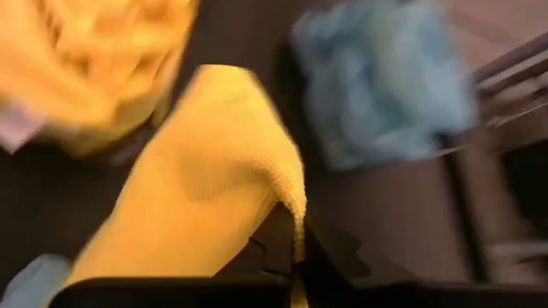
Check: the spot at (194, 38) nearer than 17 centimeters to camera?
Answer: No
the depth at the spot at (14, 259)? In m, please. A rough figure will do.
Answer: 0.23 meters, roughly.
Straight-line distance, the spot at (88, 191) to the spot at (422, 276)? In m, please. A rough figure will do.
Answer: Approximately 0.41 meters.
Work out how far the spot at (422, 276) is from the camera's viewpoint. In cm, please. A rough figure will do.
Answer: I'd estimate 41 centimeters.
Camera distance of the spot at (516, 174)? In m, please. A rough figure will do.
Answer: 2.21 meters from the camera.
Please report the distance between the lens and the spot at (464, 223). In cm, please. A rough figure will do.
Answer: The camera is 48 centimeters from the spot at (464, 223).
